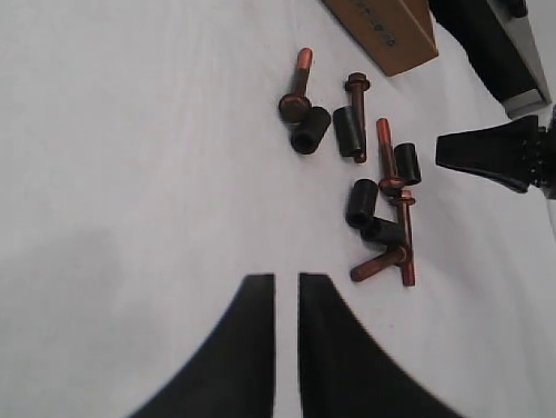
> Check which of the spot at pixel 383,143 and the spot at pixel 21,0 is farther from the camera.
The spot at pixel 383,143.
> From the camera, how far is the spot at pixel 369,217? Round it.
About 35 cm.
> I'd like the distance from the camera to the spot at pixel 549,175. Round it.
About 35 cm.
> From the spot at pixel 369,217, how far is the spot at pixel 21,0? Round it.
About 23 cm.
> Give the depth of the spot at pixel 511,226 relative to the camera. Round it.
About 69 cm.
